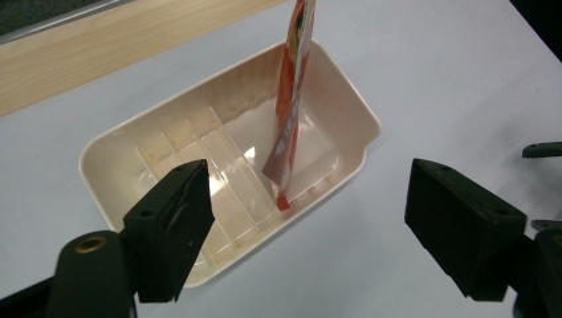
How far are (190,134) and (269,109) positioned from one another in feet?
0.32

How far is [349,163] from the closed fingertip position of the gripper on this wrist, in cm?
22.2

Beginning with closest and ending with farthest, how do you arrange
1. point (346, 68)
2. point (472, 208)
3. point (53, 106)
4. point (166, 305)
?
point (472, 208) → point (166, 305) → point (53, 106) → point (346, 68)

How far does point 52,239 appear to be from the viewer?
27.9 cm

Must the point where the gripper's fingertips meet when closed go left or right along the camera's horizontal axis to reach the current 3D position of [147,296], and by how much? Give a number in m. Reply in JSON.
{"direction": "left", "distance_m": 0.043}

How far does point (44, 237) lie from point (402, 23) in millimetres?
507

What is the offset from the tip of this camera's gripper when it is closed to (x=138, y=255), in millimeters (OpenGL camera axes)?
(-44, -16, 46)

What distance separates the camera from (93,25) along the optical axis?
358 mm

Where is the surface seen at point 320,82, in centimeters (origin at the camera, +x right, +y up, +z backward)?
(4.3, 8.1, -30.6)

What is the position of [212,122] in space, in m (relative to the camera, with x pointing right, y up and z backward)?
(-0.072, 0.039, -0.308)

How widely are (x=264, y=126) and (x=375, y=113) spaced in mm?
147

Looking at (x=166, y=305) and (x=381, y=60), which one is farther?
(x=381, y=60)

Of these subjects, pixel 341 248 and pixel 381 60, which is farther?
pixel 381 60

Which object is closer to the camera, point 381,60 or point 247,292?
point 247,292

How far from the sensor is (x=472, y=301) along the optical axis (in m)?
0.34

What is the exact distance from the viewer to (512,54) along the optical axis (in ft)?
1.41

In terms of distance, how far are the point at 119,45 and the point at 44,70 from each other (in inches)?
3.49

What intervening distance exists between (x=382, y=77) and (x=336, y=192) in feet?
0.56

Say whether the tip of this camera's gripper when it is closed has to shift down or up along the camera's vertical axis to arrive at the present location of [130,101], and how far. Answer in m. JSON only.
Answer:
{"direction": "up", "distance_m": 0.071}

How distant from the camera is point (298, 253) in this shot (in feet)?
1.03

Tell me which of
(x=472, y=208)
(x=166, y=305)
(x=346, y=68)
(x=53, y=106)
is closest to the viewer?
(x=472, y=208)

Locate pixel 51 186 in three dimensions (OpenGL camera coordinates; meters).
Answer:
(-0.233, -0.028, -0.290)

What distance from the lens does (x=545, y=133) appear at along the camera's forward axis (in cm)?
40.8

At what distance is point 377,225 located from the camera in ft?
1.10

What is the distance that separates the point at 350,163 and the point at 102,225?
26.9 centimetres

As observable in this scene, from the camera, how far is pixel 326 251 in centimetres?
31.9

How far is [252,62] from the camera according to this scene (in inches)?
10.54
